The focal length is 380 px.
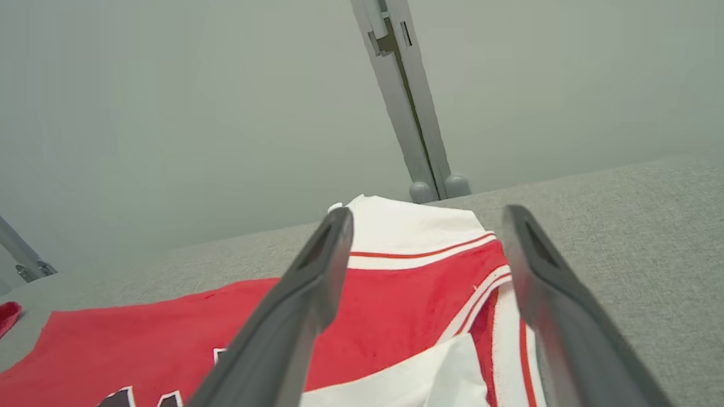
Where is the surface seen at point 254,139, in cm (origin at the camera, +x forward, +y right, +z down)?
(70.4, -18.8, -11.5)

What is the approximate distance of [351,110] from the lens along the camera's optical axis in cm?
63.2

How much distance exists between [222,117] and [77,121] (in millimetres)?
302

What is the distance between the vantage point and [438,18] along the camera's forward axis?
51.8cm

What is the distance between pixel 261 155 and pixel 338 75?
8.53 inches

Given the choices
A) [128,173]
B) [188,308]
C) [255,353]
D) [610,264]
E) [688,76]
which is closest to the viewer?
[255,353]

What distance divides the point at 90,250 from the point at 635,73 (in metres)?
1.177

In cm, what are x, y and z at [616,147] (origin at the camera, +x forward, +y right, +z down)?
(54.6, 39.9, -8.7)

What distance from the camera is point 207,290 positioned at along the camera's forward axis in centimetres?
34.3

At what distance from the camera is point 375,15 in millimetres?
542

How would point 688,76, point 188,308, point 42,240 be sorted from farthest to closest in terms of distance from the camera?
point 42,240 → point 688,76 → point 188,308

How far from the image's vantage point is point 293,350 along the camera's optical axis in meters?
0.074

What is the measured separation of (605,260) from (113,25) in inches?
30.16

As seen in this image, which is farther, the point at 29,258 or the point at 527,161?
the point at 29,258

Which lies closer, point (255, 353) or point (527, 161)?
point (255, 353)

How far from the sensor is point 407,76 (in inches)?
22.81

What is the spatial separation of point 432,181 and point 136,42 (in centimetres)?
54.1

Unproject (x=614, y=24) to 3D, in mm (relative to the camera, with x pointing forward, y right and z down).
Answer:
(457, 337, -241)

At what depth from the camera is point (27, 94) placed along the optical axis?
30.00 inches

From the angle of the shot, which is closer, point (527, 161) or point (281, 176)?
point (527, 161)

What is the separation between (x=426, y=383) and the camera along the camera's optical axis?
18.0cm

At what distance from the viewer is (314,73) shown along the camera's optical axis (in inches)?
24.08

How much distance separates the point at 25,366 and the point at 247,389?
1.322 ft
